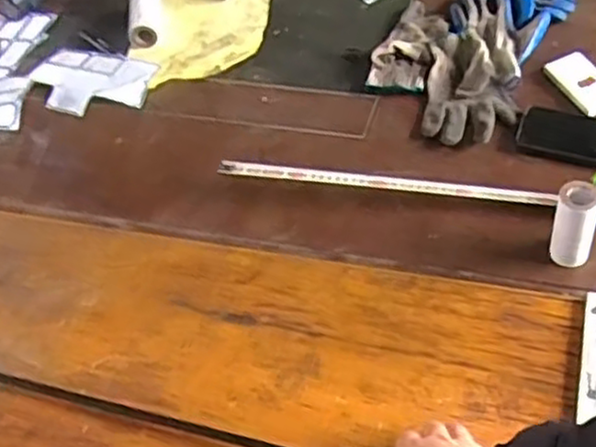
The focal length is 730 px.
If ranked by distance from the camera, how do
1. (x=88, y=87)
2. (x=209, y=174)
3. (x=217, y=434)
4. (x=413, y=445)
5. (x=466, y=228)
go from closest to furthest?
(x=413, y=445), (x=217, y=434), (x=466, y=228), (x=209, y=174), (x=88, y=87)

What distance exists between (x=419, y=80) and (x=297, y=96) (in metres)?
0.173

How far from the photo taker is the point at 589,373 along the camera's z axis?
27.10 inches

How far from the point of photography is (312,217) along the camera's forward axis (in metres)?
0.881

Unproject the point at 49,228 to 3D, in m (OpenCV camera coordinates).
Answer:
(-0.303, 0.005, 0.950)

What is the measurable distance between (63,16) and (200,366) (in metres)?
0.711

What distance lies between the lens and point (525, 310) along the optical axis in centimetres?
74.9

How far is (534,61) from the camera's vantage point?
3.205ft

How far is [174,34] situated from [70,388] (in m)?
0.574

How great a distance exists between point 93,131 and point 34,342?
323 mm

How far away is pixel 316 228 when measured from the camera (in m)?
0.880

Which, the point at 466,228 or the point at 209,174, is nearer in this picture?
the point at 466,228

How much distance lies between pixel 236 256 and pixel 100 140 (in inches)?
11.47

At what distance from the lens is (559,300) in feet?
2.446

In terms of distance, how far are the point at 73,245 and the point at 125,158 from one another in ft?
0.450

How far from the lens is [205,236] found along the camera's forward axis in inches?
35.41

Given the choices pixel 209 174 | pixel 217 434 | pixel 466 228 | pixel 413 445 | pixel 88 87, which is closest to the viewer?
pixel 413 445

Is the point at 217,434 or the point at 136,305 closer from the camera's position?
the point at 217,434

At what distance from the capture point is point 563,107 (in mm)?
898

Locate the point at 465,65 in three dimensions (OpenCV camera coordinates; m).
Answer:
(0.231, -0.217, 0.977)

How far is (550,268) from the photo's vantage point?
2.530 feet

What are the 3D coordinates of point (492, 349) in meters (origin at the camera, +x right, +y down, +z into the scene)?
(0.202, 0.130, 0.731)

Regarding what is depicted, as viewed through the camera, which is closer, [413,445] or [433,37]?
[413,445]
